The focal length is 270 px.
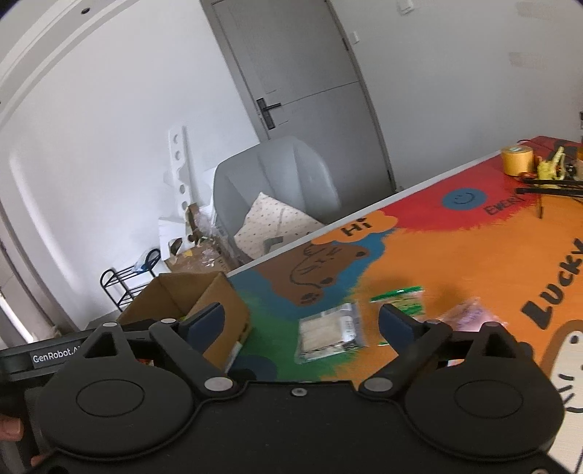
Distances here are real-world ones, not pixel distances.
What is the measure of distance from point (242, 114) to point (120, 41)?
46.51 inches

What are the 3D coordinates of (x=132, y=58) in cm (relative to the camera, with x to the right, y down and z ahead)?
(-117.8, -129.0, 134.0)

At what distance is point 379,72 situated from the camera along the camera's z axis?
56.66 inches

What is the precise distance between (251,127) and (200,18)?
93.4cm

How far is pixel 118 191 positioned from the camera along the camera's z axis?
1685mm

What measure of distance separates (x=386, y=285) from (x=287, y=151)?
0.83 meters

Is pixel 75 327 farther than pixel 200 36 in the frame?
Yes

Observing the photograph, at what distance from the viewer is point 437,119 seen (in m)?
1.16

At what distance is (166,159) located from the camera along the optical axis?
5.494 feet

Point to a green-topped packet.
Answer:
(400, 301)

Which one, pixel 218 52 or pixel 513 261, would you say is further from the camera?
pixel 218 52

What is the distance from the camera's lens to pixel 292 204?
3.579ft

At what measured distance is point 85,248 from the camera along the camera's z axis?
178.9 cm

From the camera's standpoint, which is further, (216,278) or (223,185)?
(223,185)

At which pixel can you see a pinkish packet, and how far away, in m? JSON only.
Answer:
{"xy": [464, 314], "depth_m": 0.228}

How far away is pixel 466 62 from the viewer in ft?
2.48

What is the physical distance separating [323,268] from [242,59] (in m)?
1.71

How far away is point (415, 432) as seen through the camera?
0.131ft

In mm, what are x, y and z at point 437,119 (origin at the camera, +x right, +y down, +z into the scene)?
(704, -618, 1167)
